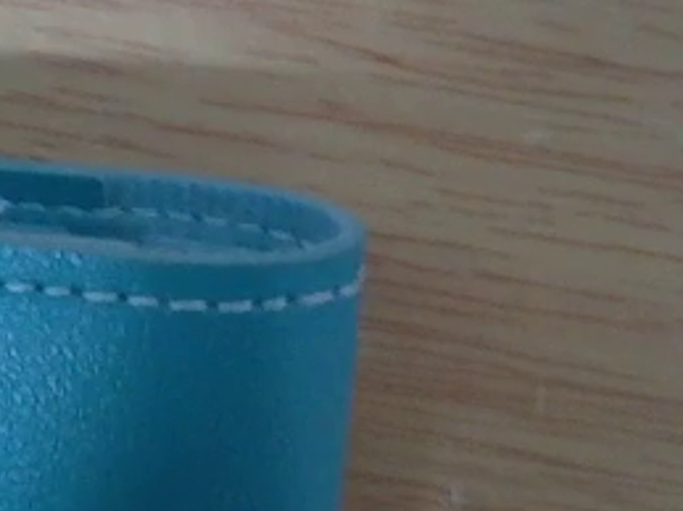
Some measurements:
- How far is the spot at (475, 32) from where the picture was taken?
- Roughly 81mm
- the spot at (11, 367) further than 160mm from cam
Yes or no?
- No
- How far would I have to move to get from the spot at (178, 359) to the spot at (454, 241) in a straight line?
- Roughly 26mm
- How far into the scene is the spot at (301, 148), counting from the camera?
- Roughly 84mm
